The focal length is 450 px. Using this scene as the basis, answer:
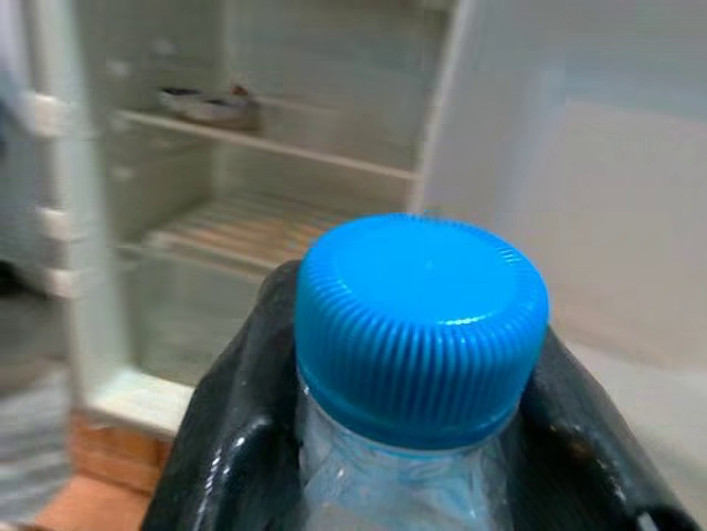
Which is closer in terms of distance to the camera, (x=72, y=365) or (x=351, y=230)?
(x=351, y=230)

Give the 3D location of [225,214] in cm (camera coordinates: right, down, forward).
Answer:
(-20.9, -7.4, 73.3)

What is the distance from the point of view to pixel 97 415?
0.643m

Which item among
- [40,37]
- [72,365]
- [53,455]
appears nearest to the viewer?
[40,37]

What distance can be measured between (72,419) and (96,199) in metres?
0.367

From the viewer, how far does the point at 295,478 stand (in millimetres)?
64

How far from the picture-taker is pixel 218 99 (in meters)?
0.561

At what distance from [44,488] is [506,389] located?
0.979 meters

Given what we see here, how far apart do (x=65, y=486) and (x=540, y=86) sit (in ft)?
2.840

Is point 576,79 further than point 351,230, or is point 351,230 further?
point 576,79

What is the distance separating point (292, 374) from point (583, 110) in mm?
284

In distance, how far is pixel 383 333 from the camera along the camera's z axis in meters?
0.054

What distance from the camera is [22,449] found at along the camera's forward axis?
821 mm

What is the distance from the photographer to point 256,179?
2.736 ft

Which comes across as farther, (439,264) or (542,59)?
(542,59)

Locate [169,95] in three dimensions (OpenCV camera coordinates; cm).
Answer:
(-22.3, -19.8, 54.3)

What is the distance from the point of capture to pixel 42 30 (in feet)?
1.420

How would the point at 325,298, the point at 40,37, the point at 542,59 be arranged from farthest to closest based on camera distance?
1. the point at 40,37
2. the point at 542,59
3. the point at 325,298

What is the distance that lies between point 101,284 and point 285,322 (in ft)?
2.000

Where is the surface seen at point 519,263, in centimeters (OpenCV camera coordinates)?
(2.4, 0.1, 6.5)

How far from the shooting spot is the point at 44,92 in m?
0.456

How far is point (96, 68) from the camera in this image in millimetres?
494

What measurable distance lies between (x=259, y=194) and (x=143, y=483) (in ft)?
1.706
